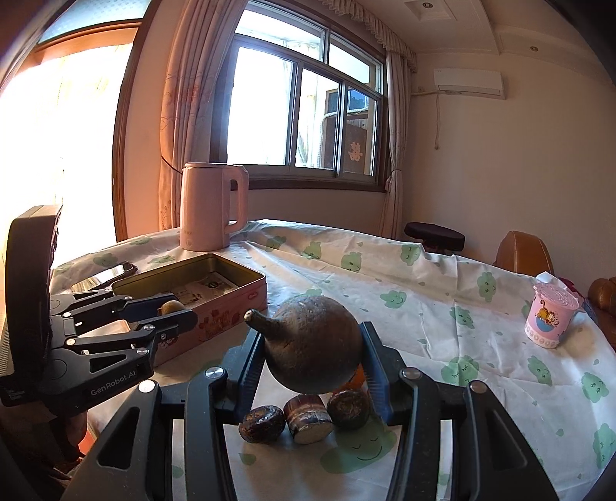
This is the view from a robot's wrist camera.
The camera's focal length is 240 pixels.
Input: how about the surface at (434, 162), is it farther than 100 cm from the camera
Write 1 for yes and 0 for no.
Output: 1
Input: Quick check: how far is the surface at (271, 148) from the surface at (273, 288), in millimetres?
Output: They're about 1392 mm apart.
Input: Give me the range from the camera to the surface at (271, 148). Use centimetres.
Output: Around 147 cm.
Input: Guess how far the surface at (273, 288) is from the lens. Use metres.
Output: Approximately 0.39 m.
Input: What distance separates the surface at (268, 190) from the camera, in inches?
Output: 57 in.
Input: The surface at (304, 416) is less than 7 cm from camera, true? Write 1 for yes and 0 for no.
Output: 0
